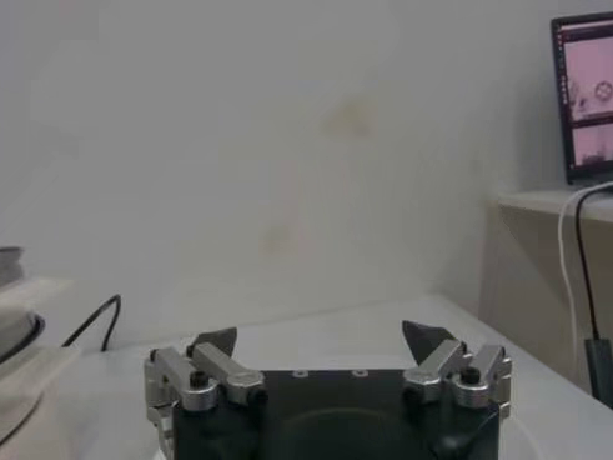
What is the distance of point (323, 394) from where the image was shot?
15.2 cm

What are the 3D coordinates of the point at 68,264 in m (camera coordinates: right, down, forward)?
(-0.391, 0.056, 0.665)

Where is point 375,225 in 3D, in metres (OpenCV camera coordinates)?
(0.118, -0.007, 0.711)

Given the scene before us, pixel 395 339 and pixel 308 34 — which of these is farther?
pixel 308 34

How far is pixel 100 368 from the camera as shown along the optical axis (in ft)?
2.021

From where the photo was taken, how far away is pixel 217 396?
148 millimetres

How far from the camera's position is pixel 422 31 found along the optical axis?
2.222ft

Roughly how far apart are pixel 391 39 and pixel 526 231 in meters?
0.408

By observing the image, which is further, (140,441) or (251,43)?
(251,43)

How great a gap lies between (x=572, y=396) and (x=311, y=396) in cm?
36.8

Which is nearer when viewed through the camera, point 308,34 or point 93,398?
point 93,398

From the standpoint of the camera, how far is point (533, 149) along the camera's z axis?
0.721 metres

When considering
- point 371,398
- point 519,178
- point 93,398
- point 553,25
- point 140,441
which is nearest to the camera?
point 371,398

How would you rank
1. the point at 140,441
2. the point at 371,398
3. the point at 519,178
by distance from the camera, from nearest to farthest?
the point at 371,398 < the point at 140,441 < the point at 519,178

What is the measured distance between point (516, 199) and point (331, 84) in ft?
1.135

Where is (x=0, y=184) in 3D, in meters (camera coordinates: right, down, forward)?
(-0.483, -0.072, 0.639)

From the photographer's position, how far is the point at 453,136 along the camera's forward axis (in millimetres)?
705

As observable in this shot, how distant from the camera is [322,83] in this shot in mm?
671

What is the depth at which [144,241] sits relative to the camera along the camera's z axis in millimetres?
674

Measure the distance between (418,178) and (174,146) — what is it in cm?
41.0

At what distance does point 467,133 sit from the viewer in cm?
70.6

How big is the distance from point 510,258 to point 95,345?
741mm

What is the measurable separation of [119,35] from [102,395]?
1.727 feet
